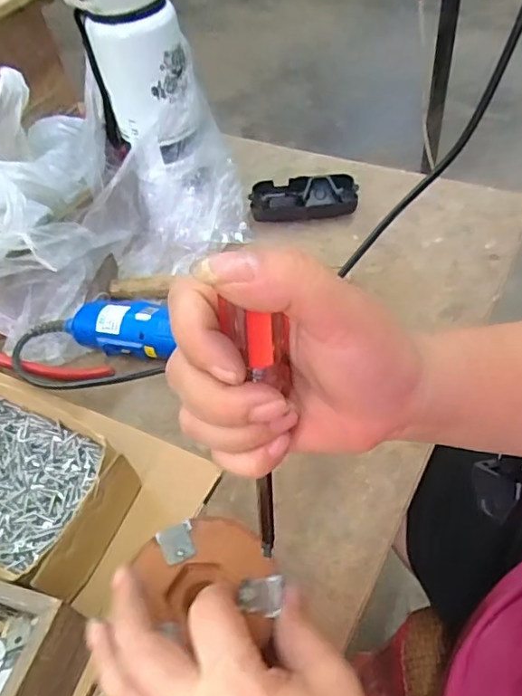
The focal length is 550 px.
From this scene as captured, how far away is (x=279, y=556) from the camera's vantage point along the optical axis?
0.360m

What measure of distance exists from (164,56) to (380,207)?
0.257 meters

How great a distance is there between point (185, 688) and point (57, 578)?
149 millimetres

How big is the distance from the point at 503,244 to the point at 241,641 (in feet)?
1.476

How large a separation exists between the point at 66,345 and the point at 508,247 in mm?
419

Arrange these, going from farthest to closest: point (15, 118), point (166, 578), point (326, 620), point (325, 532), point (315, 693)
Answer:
point (15, 118) > point (325, 532) > point (326, 620) > point (166, 578) > point (315, 693)

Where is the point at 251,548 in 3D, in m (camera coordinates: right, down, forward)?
(-0.005, 0.102, 0.269)

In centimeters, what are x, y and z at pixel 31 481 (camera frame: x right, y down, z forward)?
(-15.7, 9.2, 37.6)

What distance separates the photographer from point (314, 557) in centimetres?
35.7

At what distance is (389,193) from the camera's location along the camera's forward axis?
24.03 inches

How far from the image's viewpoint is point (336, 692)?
204 millimetres

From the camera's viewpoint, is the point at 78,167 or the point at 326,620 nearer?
the point at 326,620

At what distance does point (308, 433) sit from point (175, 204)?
38.8cm

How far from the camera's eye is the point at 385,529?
0.364 m

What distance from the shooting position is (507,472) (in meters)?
0.284

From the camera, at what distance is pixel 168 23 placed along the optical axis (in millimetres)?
456

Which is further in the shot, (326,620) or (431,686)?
(431,686)

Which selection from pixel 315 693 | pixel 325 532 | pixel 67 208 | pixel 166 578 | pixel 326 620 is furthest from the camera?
pixel 67 208

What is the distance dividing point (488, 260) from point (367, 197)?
0.501ft

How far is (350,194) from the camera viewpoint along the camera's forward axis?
581 mm

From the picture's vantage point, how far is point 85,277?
537mm

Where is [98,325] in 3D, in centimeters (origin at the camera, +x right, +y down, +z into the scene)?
(-13.6, -1.7, 46.8)

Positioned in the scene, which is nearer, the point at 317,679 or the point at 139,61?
the point at 317,679
